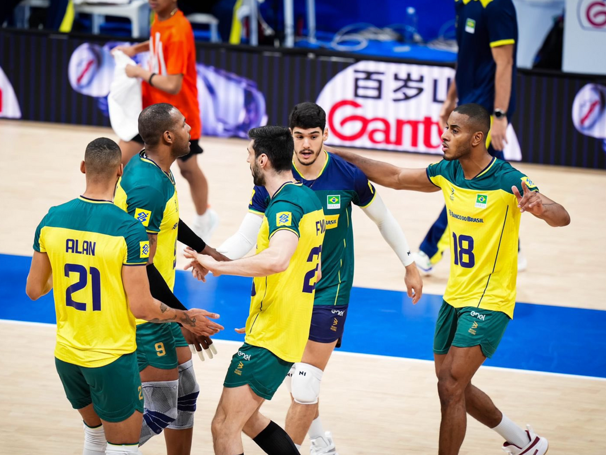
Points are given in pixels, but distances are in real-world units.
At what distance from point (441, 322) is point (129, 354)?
2590 mm

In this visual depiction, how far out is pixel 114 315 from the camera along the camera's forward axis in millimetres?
7895

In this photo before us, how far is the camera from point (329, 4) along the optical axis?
33753 mm

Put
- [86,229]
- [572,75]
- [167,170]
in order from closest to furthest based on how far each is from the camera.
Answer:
1. [86,229]
2. [167,170]
3. [572,75]

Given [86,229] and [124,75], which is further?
[124,75]

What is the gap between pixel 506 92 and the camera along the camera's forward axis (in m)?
15.2

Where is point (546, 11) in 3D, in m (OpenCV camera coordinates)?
(3.72, -3.30, 27.66)

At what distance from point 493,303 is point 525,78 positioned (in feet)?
47.7

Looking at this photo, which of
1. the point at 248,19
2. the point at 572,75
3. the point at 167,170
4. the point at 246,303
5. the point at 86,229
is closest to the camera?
the point at 86,229

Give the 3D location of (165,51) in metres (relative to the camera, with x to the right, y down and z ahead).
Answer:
(-1.25, -1.59, 16.37)

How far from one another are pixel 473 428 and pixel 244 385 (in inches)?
119

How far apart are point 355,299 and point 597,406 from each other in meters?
4.05

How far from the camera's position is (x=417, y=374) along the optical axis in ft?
41.2

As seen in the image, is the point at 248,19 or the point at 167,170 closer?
the point at 167,170

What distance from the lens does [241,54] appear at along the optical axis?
2486 centimetres

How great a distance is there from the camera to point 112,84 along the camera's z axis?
1734cm

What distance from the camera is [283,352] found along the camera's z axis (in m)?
8.56

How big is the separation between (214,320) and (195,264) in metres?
4.93

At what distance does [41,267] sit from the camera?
7.94 metres

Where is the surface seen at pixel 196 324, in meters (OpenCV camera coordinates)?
(-0.50, 0.45, 8.42)

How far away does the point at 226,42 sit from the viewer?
27.0 m

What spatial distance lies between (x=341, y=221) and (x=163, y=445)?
5.38 feet

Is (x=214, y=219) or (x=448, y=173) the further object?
(x=214, y=219)
